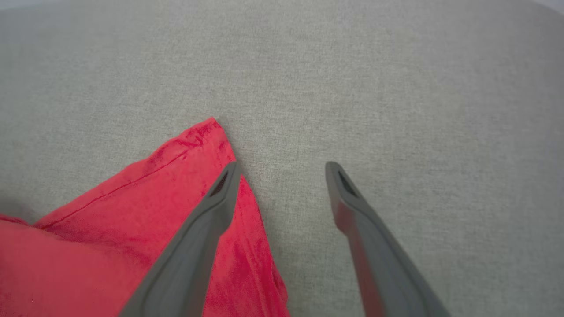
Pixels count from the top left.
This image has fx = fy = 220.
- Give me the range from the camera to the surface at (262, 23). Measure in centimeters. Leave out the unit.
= 24.1
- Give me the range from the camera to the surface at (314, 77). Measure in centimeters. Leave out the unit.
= 20.2
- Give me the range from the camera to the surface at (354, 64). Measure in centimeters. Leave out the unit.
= 20.6
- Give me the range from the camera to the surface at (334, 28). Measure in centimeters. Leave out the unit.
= 22.9
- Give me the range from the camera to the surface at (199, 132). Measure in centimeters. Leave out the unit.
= 18.0
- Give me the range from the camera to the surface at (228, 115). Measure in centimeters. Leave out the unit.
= 19.3
